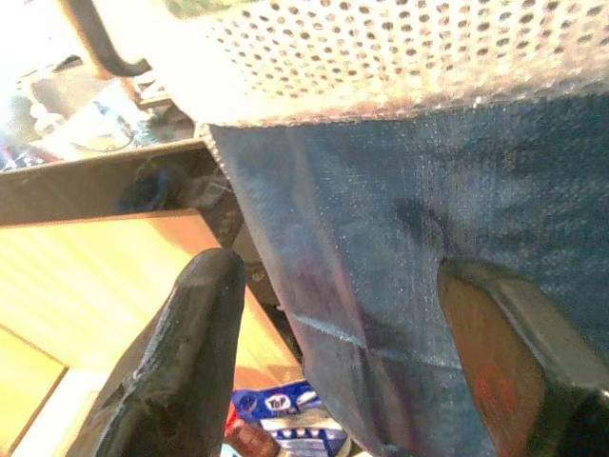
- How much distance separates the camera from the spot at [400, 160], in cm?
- Depth: 21.5 centimeters.
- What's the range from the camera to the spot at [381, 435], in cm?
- I'd say 43.8 centimeters.
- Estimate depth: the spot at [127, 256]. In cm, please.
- It's 64.6 centimeters away.
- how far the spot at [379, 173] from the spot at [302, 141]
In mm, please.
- Estimated: 50 millimeters.
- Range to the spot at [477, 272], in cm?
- About 8.3 centimeters from the camera.
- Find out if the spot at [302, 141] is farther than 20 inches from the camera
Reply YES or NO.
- NO
